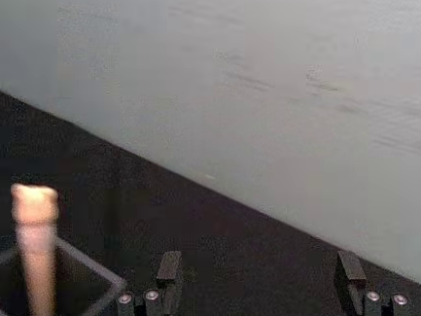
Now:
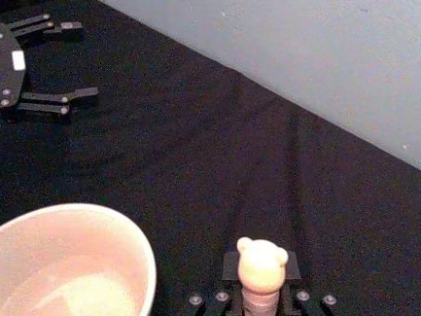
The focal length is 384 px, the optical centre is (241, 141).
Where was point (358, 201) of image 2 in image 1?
[168, 218]
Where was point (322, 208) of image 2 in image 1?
[136, 225]
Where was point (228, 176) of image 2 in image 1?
hidden
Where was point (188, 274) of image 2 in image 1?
out of view
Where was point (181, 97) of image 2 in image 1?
[8, 141]
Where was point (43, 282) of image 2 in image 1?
out of view
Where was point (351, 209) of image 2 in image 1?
[161, 224]
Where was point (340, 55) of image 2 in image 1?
[156, 104]
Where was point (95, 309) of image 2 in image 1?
out of view
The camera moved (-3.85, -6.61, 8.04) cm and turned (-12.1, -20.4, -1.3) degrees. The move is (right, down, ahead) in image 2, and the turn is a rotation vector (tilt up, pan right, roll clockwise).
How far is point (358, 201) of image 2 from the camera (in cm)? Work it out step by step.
In image 1: (168, 218)
Lens distortion: small
Without the rotation = (168, 218) rotated by (12.1, 20.4, 1.3) degrees = (306, 135)
Shift in y = 135 − 201 = -66 px
Pixels from centre = 135 − 141 = -6 px
Depth = (focal length × move down − pixels from centre × move ahead) / shift = (384 × (-6.61) − (-6) × 8.04) / (-66) = (-2538.24 − (-48.24)) / (-66) = -2490 / (-66) = 37.7 cm
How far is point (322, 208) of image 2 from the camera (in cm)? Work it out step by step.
In image 1: (136, 225)
Lens distortion: small
Without the rotation = (136, 225) rotated by (12.1, 20.4, 1.3) degrees = (276, 140)
Shift in y = 140 − 208 = -68 px
Pixels from centre = 140 − 141 = -1 px
Depth = (focal length × move down − pixels from centre × move ahead) / shift = (384 × (-6.61) − (-1) × 8.04) / (-68) = (-2538.24 − (-8.04)) / (-68) = -2530.2 / (-68) = 37.2 cm
